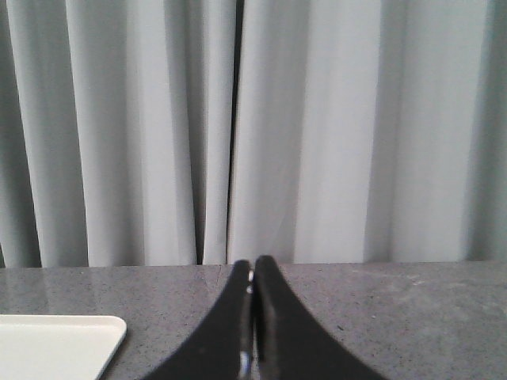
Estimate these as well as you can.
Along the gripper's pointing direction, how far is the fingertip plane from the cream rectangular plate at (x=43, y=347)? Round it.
Something like 10 inches.

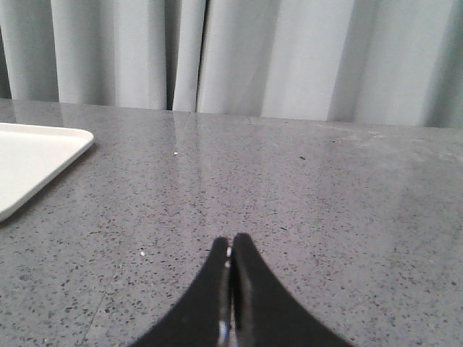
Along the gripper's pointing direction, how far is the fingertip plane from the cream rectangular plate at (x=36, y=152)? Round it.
Something like 11 inches.

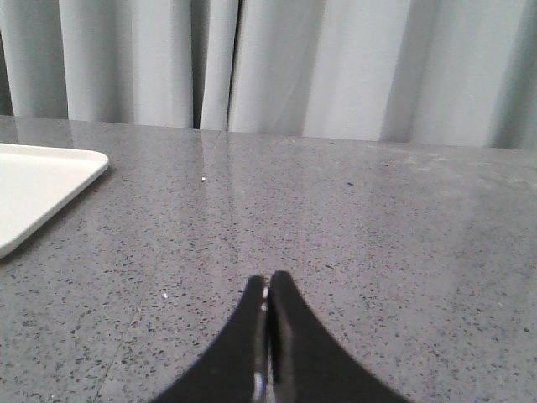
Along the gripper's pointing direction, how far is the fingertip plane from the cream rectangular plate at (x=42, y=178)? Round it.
Something like 11 inches.

